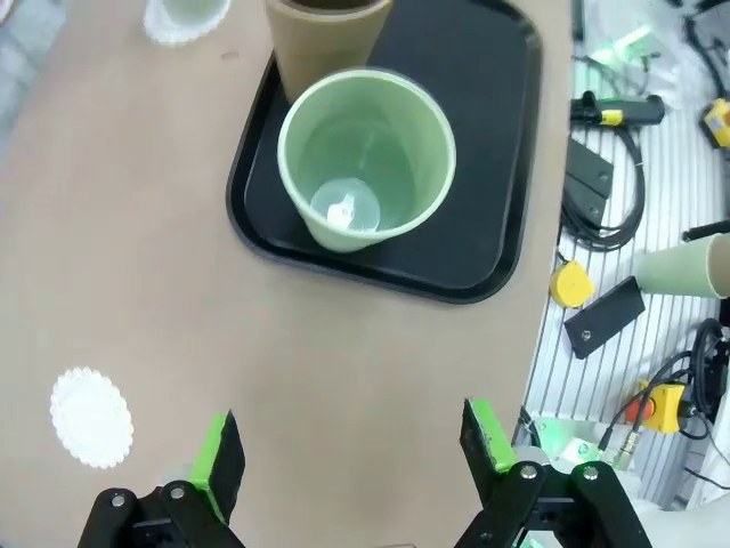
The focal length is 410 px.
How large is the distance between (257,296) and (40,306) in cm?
20.9

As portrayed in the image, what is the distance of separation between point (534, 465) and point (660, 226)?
66.8 centimetres

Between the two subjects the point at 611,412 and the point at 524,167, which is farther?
the point at 611,412

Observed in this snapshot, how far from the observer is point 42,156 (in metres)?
0.302

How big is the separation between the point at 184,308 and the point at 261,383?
0.088 m

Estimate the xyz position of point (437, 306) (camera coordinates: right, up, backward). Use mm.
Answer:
(67, -20, -345)

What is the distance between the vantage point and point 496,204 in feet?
1.162

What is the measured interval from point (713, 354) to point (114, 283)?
0.863m

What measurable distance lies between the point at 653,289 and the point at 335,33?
1.859 feet

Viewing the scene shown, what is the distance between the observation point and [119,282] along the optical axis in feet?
1.020

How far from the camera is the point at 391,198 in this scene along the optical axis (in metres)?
0.315

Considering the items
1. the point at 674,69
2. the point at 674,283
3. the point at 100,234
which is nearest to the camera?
the point at 100,234

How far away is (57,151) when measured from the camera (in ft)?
1.000

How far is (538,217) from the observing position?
360 millimetres

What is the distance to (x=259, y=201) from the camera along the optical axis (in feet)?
1.071

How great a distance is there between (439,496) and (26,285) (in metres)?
0.426

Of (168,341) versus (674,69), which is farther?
(674,69)

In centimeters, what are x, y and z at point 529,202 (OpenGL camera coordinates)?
(16.0, 7.4, -35.8)

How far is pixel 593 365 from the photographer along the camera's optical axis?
20.51 inches

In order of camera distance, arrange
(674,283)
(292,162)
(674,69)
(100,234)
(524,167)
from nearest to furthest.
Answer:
(292,162) → (100,234) → (524,167) → (674,283) → (674,69)

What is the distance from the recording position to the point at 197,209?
0.323m

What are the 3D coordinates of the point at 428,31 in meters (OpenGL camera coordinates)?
(0.070, 0.250, -0.356)

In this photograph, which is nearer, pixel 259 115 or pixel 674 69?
pixel 259 115
